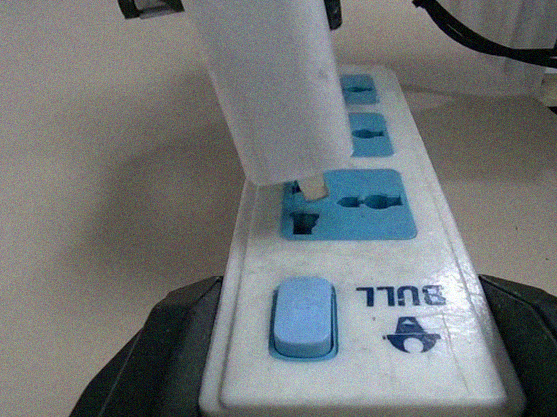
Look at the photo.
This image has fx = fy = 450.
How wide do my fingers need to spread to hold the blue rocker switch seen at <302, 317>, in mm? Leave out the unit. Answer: 12
